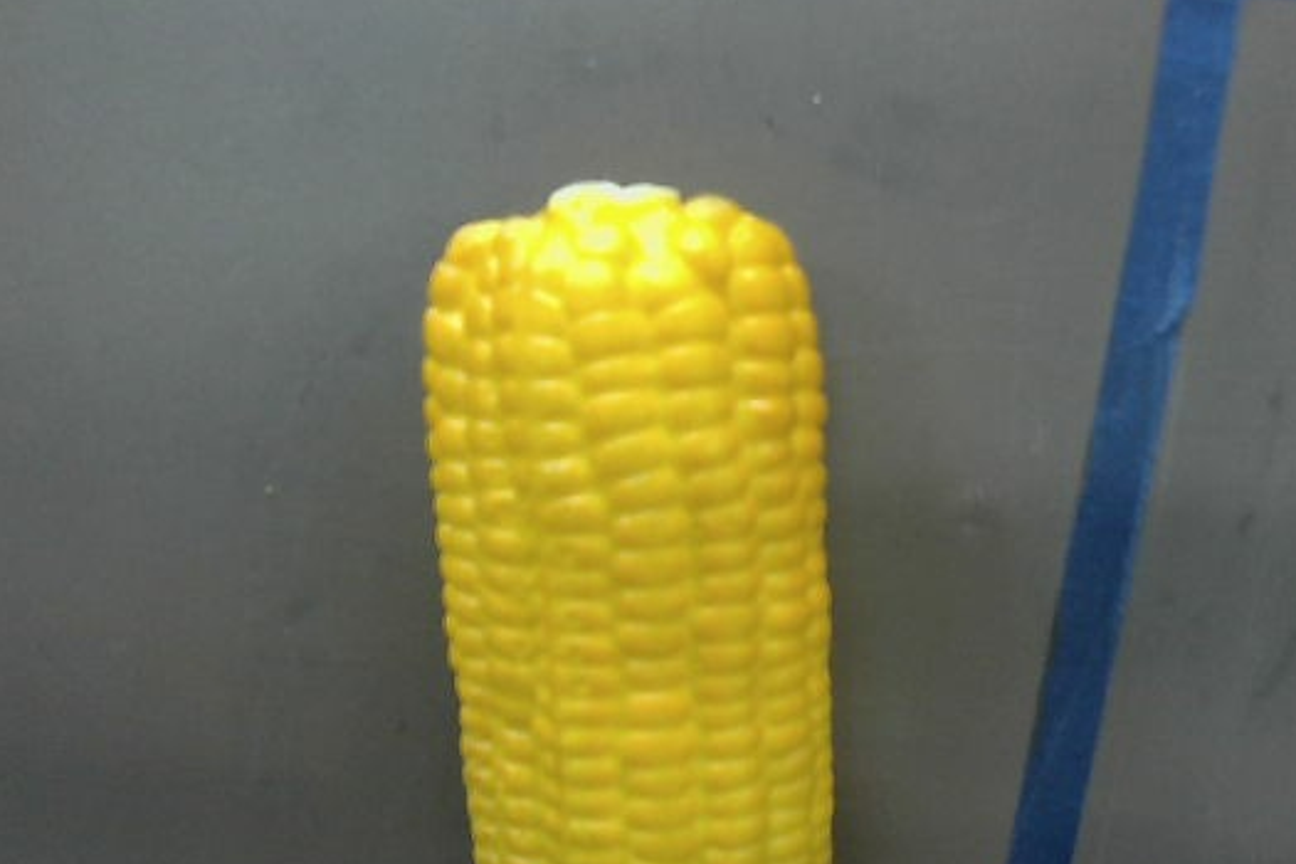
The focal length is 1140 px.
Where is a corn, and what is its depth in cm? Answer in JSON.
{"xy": [625, 373], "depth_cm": 12.5}
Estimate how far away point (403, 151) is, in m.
0.170
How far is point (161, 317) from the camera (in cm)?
17.7
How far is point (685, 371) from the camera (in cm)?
12.7
